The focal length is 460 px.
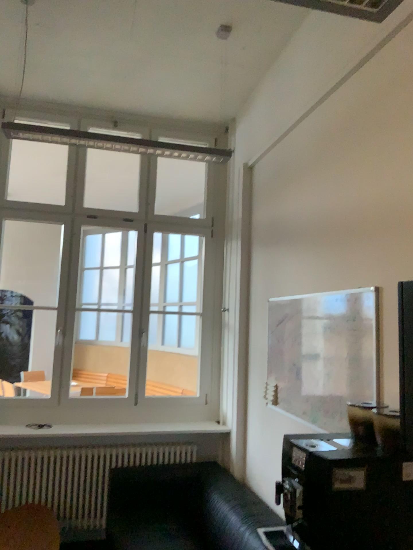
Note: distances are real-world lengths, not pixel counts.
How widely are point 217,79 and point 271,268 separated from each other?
4.84ft

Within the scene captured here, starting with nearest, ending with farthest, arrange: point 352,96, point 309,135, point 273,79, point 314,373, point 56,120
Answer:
point 352,96
point 314,373
point 309,135
point 273,79
point 56,120

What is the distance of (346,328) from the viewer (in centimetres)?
210

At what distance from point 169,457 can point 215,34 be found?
317cm

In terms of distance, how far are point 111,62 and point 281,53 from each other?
3.84ft

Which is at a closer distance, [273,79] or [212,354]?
[273,79]

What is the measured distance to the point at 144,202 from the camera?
160 inches

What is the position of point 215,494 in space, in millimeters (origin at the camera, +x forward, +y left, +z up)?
(2984, -62, -1468)

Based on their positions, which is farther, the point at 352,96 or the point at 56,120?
the point at 56,120

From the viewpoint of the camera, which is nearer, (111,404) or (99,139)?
(99,139)

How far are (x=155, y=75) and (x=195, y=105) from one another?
53 centimetres

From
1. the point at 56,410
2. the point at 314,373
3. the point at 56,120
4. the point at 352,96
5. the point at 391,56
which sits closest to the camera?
the point at 391,56

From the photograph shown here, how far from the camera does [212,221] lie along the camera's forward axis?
4.18m

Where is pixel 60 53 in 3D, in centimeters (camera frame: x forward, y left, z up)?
(313, 99, 147)

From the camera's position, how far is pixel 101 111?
12.9 ft

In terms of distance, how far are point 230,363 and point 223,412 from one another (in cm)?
46

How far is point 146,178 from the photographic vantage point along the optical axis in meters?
3.99

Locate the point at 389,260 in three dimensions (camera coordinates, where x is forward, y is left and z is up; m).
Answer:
(1.87, -0.75, 0.04)

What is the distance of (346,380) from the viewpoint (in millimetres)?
2072

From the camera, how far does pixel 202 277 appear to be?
4234 millimetres

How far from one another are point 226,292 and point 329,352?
172 cm

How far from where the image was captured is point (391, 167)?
188cm

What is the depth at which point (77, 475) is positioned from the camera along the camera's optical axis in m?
3.57
